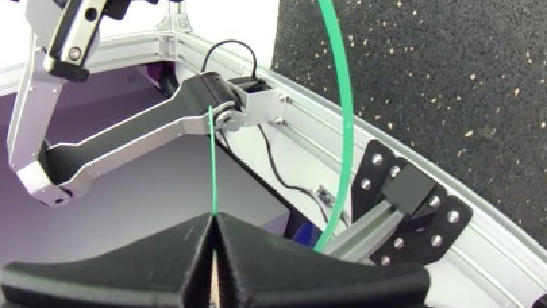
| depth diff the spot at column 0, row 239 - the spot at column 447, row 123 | 29.8 inches. |
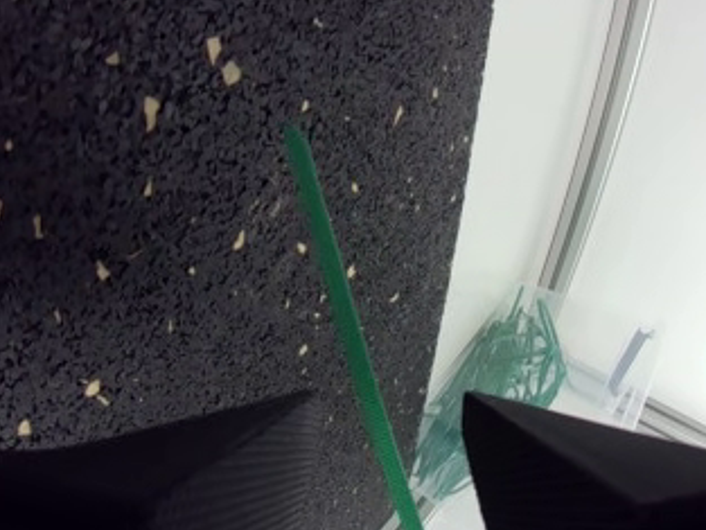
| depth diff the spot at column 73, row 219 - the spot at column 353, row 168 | -3.1 inches. |
